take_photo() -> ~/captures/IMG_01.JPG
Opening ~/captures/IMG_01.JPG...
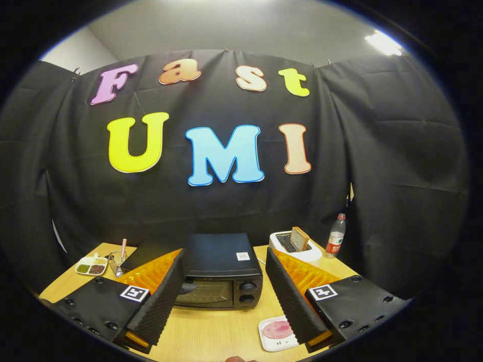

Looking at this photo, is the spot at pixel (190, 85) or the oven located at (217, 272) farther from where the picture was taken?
spot at pixel (190, 85)
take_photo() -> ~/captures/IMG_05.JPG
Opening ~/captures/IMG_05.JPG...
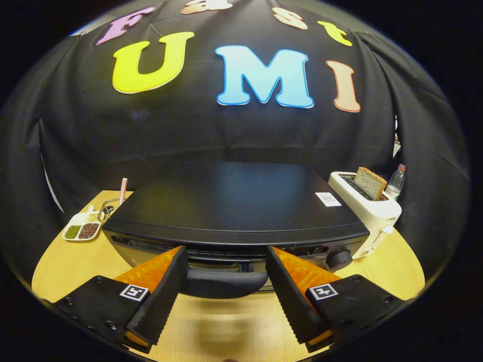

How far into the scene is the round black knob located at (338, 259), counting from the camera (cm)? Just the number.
14.9
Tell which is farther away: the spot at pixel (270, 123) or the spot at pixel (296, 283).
spot at pixel (270, 123)
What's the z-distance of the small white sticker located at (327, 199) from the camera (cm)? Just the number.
21.6
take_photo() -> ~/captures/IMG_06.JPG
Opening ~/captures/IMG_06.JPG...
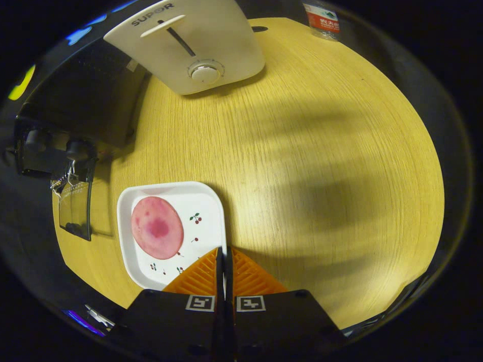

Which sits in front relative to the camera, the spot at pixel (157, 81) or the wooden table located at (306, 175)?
wooden table located at (306, 175)
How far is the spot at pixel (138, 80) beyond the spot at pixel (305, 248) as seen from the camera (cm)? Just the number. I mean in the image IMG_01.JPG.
14.7
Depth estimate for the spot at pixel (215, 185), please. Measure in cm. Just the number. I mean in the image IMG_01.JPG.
72.1
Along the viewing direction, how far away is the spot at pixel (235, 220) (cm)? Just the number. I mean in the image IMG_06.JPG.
14.0
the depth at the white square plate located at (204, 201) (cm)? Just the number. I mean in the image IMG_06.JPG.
14.9
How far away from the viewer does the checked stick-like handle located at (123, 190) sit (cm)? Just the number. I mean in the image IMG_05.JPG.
36.7
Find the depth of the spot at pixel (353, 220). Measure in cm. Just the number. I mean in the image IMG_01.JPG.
78.7
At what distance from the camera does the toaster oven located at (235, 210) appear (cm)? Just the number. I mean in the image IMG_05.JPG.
19.0
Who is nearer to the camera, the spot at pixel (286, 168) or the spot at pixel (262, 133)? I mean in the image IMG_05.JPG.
spot at pixel (286, 168)
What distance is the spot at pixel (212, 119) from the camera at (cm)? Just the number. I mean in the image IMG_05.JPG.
49.6
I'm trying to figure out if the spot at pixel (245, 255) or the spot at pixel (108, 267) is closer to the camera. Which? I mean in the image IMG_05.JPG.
spot at pixel (245, 255)
